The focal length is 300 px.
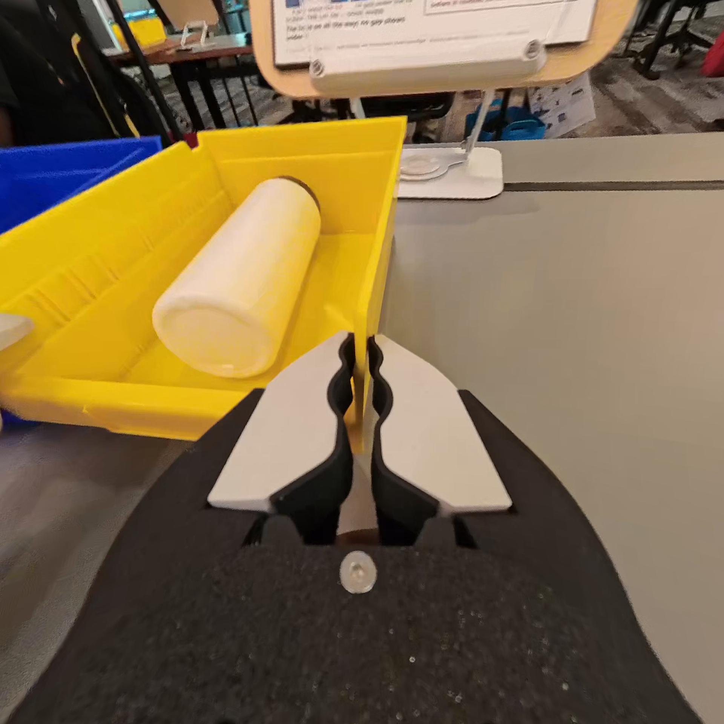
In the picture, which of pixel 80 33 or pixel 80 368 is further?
pixel 80 33

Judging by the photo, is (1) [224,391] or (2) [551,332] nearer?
(1) [224,391]

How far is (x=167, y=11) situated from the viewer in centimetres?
187.7

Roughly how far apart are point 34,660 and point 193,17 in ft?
9.92

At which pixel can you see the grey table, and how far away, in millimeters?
(568, 313), 245 millimeters

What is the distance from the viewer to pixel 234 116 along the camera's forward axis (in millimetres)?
3090

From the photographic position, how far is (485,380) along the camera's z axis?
0.701 ft

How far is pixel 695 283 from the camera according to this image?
25.2 cm

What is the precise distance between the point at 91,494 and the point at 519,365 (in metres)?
0.29

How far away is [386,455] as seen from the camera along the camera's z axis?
73 millimetres

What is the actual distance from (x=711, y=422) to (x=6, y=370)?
1.321 feet

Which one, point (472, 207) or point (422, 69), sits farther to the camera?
point (472, 207)

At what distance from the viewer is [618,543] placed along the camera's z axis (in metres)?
0.15

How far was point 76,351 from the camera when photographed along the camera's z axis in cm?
19.7

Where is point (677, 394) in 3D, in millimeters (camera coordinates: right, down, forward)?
(200, 21, 193)

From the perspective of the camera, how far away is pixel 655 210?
323 mm

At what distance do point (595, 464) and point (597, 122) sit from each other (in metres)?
3.22

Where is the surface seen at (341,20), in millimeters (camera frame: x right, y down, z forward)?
(-19, -321, 285)
